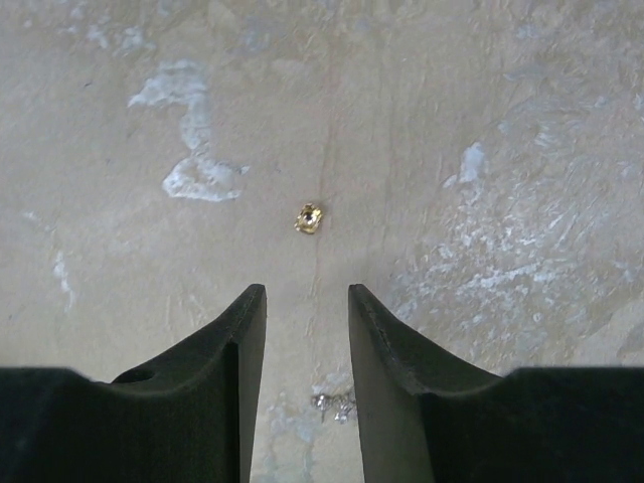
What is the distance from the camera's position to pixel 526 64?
6.74 inches

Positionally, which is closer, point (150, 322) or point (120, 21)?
point (120, 21)

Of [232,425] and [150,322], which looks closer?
[232,425]

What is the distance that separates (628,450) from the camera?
0.031 metres

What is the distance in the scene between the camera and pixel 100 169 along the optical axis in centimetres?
18.5

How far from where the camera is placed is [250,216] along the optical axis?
0.188 m

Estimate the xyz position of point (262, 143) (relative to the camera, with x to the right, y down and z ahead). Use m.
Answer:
(-0.025, -0.040, 0.181)

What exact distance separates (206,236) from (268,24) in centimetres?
9.0

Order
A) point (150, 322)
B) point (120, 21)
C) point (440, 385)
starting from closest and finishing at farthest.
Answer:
point (440, 385) < point (120, 21) < point (150, 322)

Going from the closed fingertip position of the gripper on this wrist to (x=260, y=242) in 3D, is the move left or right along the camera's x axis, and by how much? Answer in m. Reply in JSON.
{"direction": "left", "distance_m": 0.022}

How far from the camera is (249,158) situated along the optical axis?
0.182m

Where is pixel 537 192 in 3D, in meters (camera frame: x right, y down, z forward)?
(0.090, -0.020, 0.183)

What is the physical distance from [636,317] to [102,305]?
24.3 cm

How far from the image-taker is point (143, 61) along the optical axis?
174 mm

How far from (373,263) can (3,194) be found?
0.546 feet

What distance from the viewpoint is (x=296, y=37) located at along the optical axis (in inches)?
6.71

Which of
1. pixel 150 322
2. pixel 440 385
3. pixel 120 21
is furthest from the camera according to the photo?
pixel 150 322

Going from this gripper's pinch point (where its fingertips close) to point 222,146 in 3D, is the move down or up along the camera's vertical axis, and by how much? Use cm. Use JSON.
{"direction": "up", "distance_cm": 5.7}

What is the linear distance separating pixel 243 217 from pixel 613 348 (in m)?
0.178

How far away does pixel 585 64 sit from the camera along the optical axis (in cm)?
17.1

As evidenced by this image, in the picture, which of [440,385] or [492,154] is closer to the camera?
[440,385]

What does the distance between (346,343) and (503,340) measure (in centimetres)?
7.2

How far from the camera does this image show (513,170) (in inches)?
7.13

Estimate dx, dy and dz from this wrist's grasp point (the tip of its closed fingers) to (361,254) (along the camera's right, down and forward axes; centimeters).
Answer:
(2.3, -1.2, 4.2)

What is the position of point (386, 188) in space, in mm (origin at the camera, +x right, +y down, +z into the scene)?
(27, -22, 184)

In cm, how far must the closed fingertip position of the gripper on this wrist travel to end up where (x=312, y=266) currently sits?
4.5

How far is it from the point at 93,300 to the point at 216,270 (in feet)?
0.202
